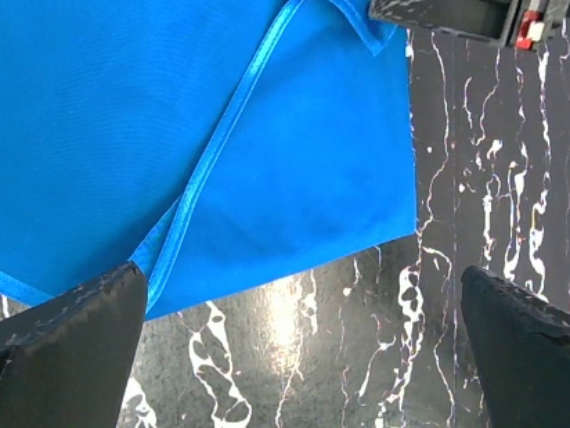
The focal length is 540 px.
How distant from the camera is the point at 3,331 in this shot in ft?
0.31

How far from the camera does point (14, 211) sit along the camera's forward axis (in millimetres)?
253

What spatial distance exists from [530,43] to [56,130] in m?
0.25

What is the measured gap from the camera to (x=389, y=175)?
361 millimetres

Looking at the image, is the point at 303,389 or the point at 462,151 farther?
the point at 462,151

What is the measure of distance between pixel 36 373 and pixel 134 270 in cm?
5.2

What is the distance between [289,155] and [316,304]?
100 millimetres

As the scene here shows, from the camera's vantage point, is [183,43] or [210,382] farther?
[210,382]

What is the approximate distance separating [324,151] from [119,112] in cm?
12.6

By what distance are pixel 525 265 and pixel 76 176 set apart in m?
0.40

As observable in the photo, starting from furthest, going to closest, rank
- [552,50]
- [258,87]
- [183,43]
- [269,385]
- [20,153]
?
1. [552,50]
2. [269,385]
3. [258,87]
4. [183,43]
5. [20,153]

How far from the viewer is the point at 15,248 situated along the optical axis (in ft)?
0.84

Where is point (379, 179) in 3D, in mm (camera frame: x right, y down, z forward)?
(63, -23, 358)

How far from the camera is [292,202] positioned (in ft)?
1.08

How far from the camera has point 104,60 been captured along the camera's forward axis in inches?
10.62

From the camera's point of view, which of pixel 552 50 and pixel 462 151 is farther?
pixel 552 50

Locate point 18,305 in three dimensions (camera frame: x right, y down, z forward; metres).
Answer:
(-0.125, 0.043, 0.260)

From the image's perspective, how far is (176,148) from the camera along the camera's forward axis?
29.3cm

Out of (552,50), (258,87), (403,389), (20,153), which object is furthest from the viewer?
(552,50)

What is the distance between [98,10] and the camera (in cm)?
26.6

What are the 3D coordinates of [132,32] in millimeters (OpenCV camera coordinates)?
(-77, -92, 276)

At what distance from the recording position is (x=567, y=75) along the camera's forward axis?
501 mm

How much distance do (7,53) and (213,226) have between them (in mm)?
128
